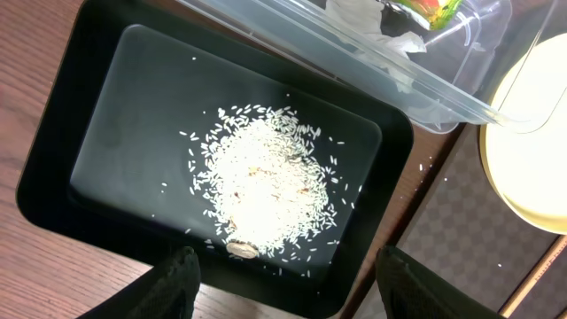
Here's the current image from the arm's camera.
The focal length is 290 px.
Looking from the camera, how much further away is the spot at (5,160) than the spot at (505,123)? approximately 0.080 m
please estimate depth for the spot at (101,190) approximately 0.255 m
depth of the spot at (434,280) approximately 0.067 m
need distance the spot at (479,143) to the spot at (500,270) approximately 0.132 m
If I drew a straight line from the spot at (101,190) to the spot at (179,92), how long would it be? approximately 0.112 m
